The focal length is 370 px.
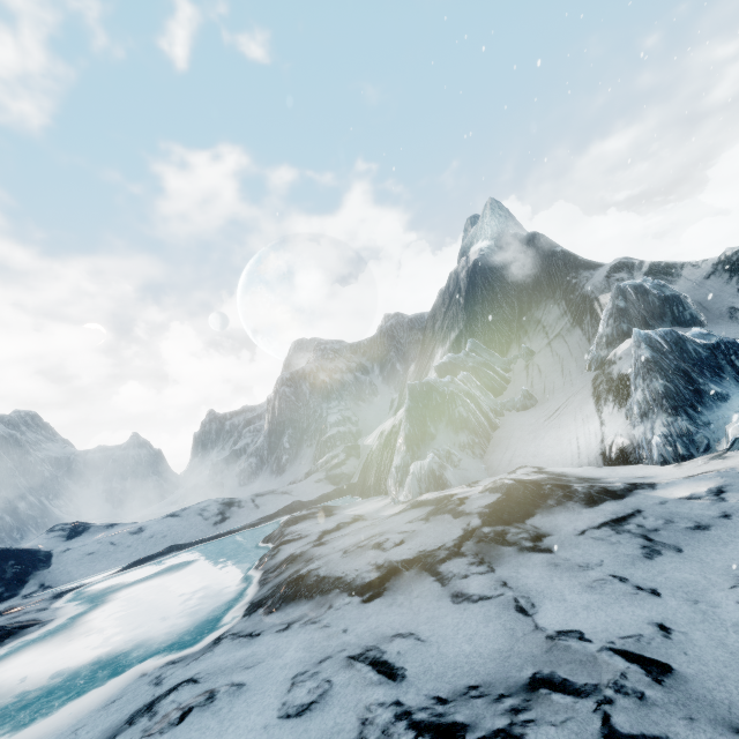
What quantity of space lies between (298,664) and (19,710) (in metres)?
8.59

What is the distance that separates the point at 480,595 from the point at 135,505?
88753 millimetres

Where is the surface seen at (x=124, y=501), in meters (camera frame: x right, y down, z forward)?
(-50.59, 27.26, 76.19)

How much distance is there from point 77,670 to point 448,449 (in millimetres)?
18367

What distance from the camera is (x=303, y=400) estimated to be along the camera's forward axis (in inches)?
2813

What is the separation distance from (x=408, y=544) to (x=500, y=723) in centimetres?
698

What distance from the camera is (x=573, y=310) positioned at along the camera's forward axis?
114 feet

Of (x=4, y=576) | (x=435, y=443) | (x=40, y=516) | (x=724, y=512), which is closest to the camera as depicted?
(x=724, y=512)

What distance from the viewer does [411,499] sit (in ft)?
69.2

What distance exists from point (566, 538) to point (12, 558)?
38.4m

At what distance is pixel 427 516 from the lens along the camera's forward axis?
12.9 meters

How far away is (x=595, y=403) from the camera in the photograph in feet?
68.1

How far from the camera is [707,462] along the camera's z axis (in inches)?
491

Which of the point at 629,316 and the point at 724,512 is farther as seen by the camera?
the point at 629,316

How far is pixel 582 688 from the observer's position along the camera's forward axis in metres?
4.21

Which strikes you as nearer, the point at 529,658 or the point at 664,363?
the point at 529,658

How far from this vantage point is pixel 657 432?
15.5 meters

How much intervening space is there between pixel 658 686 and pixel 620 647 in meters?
0.89

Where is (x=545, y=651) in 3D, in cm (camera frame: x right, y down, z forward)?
(249, 399, 523)

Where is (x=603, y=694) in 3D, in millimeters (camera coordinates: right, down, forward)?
(2556, 3553, 4039)

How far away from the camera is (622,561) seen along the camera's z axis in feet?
24.2

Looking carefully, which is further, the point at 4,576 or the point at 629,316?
the point at 4,576

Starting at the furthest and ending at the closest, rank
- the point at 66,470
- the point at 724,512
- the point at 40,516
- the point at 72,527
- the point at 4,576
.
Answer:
the point at 66,470 → the point at 40,516 → the point at 72,527 → the point at 4,576 → the point at 724,512
